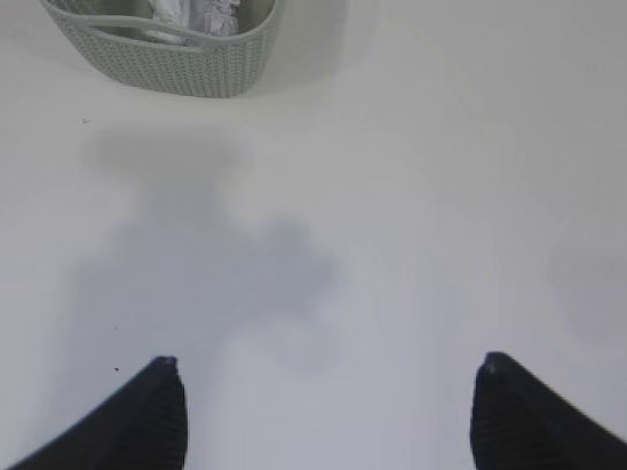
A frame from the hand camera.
Query: Compute the lateral displacement of the basket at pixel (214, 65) from the center of the fingertips. Report lengths in inches.
Result: 2.7 in to the left
Query: What is the depth gap between the gripper fingertips and the basket, along the approach direction only? Report lengths in inches.
Result: 11.3 in
